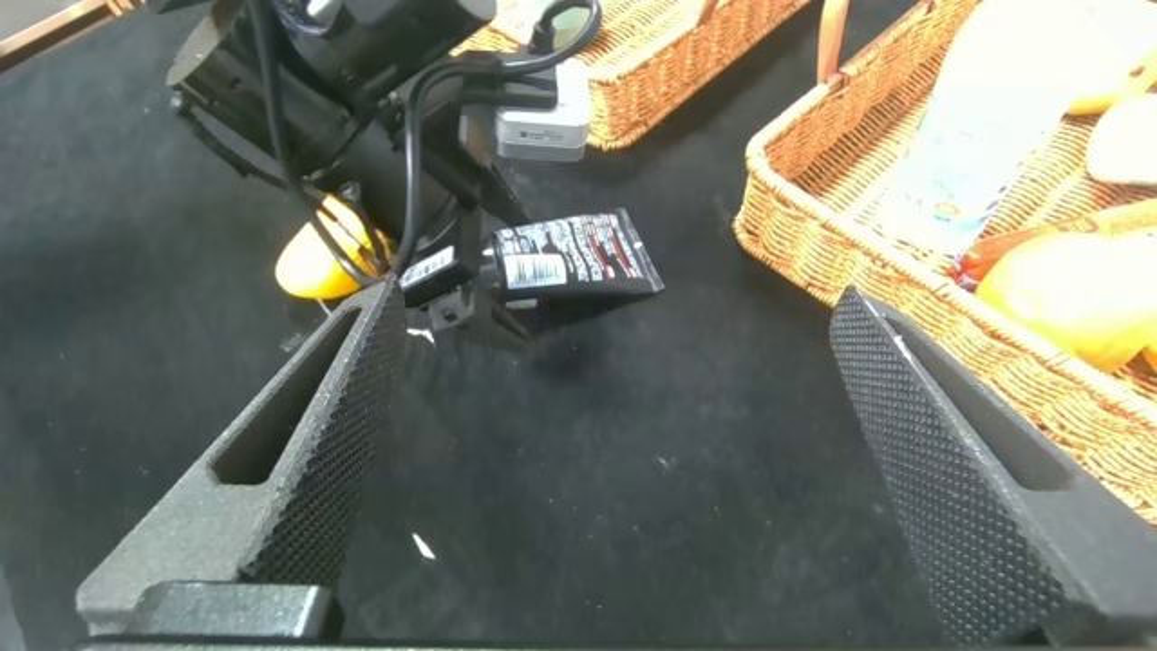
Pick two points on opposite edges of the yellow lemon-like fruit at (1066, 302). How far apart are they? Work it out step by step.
Actual span ≈ 5.7 cm
Edge pixels: (1064, 349), (1070, 233)
Apparent span = sqrt((1070 - 1064)^2 + (349 - 233)^2) = 116 px
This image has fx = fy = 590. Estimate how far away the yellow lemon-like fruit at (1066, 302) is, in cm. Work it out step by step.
Distance from the camera = focal length * actual span / apparent span = 590 * 5.7 / 116 = 29.0 cm
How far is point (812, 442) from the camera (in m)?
0.319
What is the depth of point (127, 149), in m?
0.518
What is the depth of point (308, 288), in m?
0.378
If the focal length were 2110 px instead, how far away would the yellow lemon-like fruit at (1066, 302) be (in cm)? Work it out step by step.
Distance from the camera = focal length * actual span / apparent span = 2110 * 5.7 / 116 = 103.7 cm
